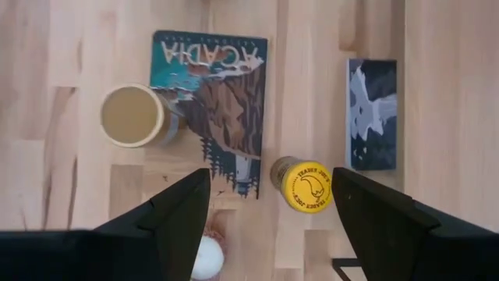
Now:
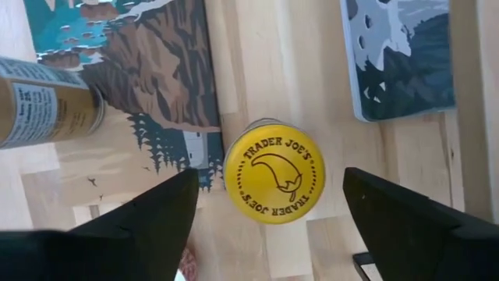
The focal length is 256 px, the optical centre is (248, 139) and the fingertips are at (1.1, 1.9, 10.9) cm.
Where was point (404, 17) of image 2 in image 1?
[381, 112]
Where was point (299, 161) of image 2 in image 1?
[324, 182]
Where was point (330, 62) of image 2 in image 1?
[335, 129]
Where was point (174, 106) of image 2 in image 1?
[233, 138]
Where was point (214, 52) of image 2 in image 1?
[265, 110]
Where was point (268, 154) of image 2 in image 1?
[309, 176]
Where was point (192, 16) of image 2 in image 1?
[257, 85]
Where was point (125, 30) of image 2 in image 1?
[212, 84]
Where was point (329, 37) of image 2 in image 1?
[337, 114]
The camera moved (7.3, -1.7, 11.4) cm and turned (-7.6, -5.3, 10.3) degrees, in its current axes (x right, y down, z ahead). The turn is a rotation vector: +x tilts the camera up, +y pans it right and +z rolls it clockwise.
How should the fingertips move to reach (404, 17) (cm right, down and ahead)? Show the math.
Match in image 1: (381, 112)
Lens distortion: small
Corrected for the turn = (381, 112) rotated by (7.6, 5.3, -10.3) degrees = (406, 47)
Parallax in y = 47 - 17 = 30 px
Pixels from centre = 47 - 139 = -92 px
Depth = (focal length × move down - pixels from centre × move ahead) / parallax = (256 × (-1.7) - (-92) × 11.4) / 30 = (-435.2 - (-1048.8)) / 30 = 613.6 / 30 = 20.5 cm
Right of the camera ≈ 12.6 cm
Down from the camera ≈ -9.9 cm
From the fingertips = (right, down, depth) - fingertips = (12.6, -9.9, 20.5) - (1.1, 1.9, 10.9) = (11.5, -11.8, 9.6) cm
Between the fingers? no
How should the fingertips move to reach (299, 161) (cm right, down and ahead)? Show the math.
Match in image 1: (324, 182)
Lens distortion: small
Corrected for the turn = (324, 182) rotated by (7.6, 5.3, -10.3) degrees = (353, 132)
Parallax in x = 353 - 299 = 54 px
Pixels from centre = 353 - 248 = 105 px
Depth = (focal length × move right - pixels from centre × move ahead) / parallax = (256 × 7.3 - 105 × 11.4) / 54 = (1868.8 - 1197) / 54 = 671.8 / 54 = 12.4 cm
Right of the camera = (x - centre x) × depth / focal length = (299 - 248) × 12.4 / 256 = 2.5 cm
Down from the camera = (y - centre y) × depth / focal length = (161 - 139) × 12.4 / 256 = 1.1 cm
From the fingertips = (right, down, depth) - fingertips = (2.5, 1.1, 12.4) - (1.1, 1.9, 10.9) = (1.4, -0.8, 1.5) cm
Between the fingers? no
